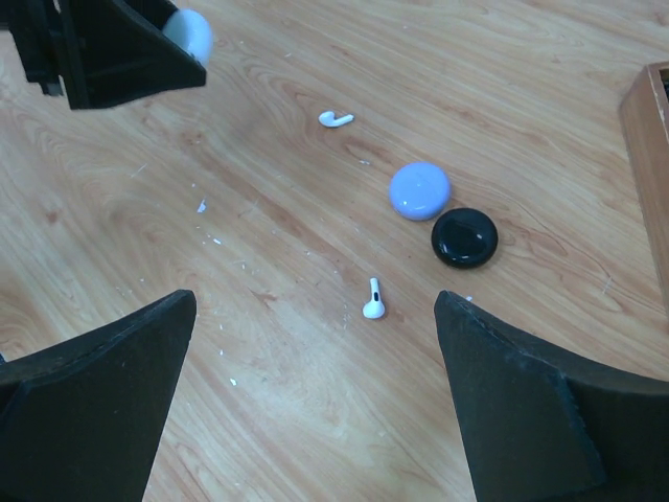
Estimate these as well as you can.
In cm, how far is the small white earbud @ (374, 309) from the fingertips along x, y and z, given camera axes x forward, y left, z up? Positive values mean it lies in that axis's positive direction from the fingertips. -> (15.9, -3.9, -2.6)
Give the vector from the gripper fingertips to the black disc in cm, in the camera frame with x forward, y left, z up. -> (15.5, -10.7, 2.6)
